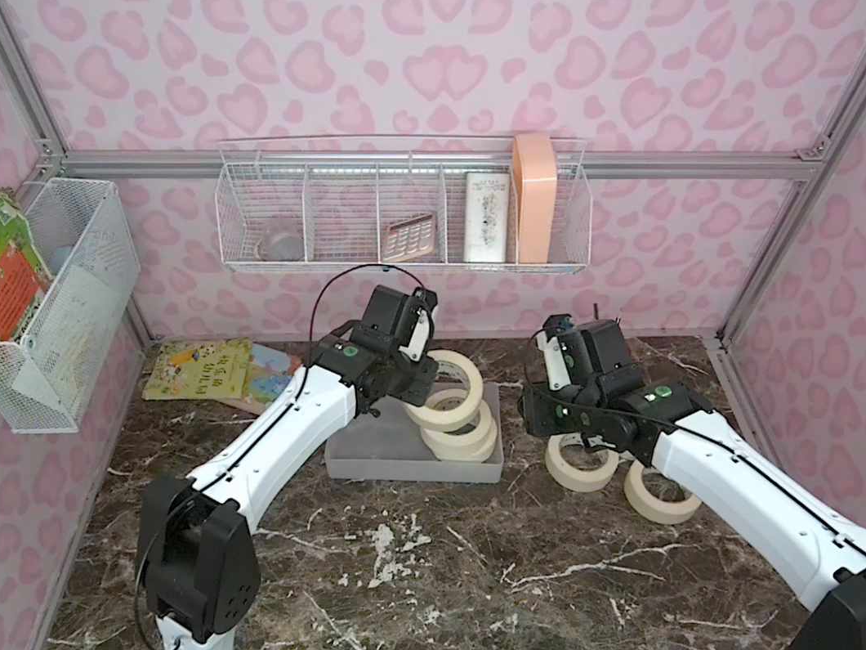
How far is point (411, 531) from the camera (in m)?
0.966
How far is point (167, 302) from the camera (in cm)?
120.8
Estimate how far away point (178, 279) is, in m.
1.163
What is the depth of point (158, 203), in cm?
104.6
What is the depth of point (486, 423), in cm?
100.9
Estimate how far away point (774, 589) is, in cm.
90.6
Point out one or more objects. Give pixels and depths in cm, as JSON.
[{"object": "colourful children's book", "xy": [247, 374], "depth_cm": 116.2}, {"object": "clear tape roll", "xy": [282, 239], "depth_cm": 95.1}, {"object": "pink rectangular case", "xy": [534, 157], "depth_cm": 83.1}, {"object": "grey storage tray", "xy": [384, 443], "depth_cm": 106.5}, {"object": "small pink calculator", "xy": [404, 239], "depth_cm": 96.3}, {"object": "white patterned box", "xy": [485, 195], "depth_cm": 93.9}]
